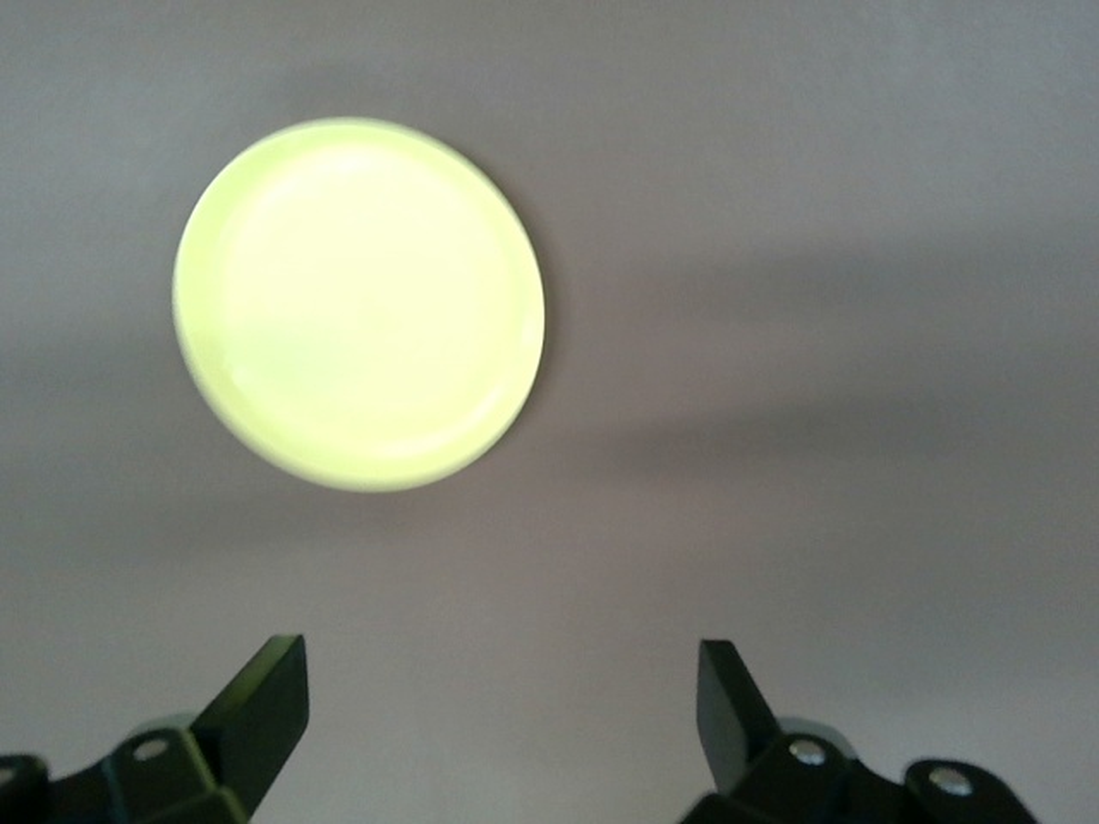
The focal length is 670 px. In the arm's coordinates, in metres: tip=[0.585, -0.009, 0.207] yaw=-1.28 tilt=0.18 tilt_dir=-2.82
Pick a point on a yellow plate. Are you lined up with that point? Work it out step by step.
Yellow plate: pixel (361, 313)
Where the gripper would land: (528, 411)
Error right in the image ≈ -0.086 m
Error up in the image ≈ 0.056 m
Image right, in the arm's axes = (cos(yaw), sin(yaw)) = (cos(-1.28), sin(-1.28)) = (0.287, -0.958)
Image up, in the arm's axes = (-sin(yaw), cos(yaw)) = (0.958, 0.287)
Move = error right · image right + error up · image up = -0.086 · (0.287, -0.958) + 0.056 · (0.958, 0.287) = (0.029, 0.098) m
Goal = tip + move = (0.585, -0.009) + (0.029, 0.098) = (0.614, 0.089) m
Length of the move = √(0.029² + 0.098²) = 0.102 m
Lined up (within 0.02 m)? 0.102 ≥ 0.02, so no
